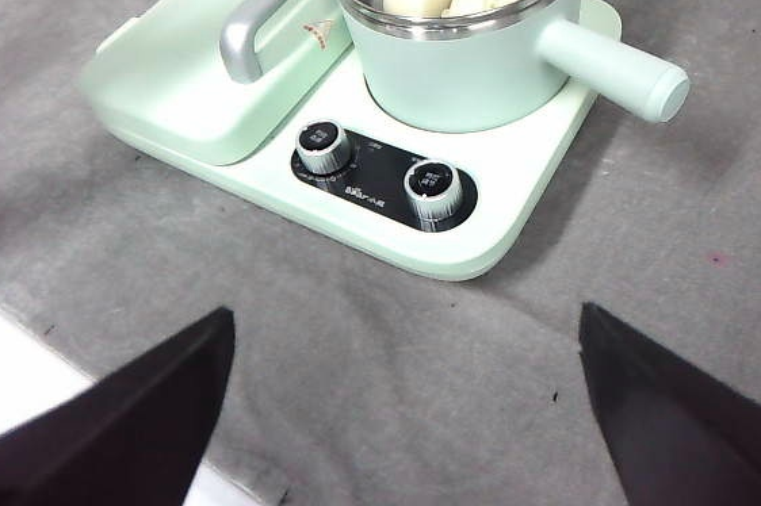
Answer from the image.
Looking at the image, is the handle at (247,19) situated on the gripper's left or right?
Left
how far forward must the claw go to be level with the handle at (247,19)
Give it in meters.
Approx. 0.313 m
